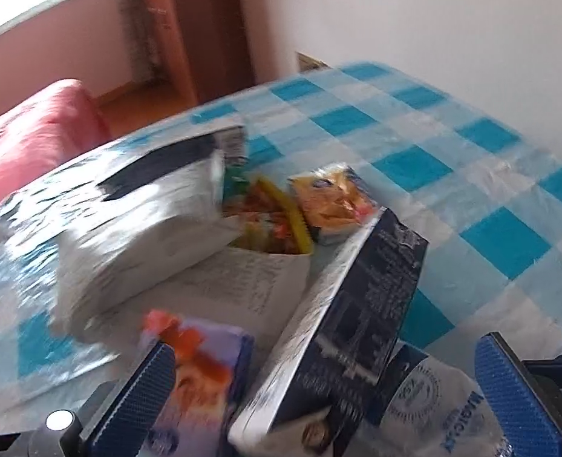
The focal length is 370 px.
Question: Range to the purple box seen at [199, 394]?
Answer: Its depth is about 15.4 cm.

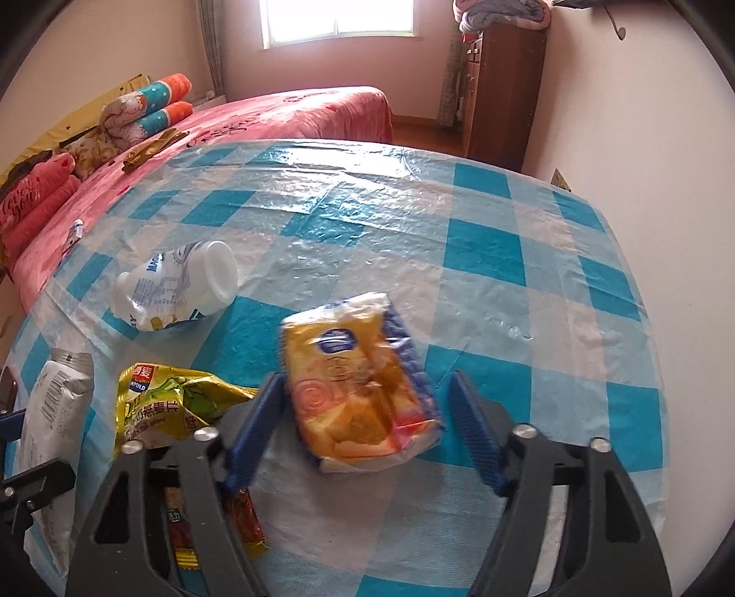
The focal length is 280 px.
Question: Range to the spot at pixel [330, 85]?
Answer: Its depth is about 198.6 cm.

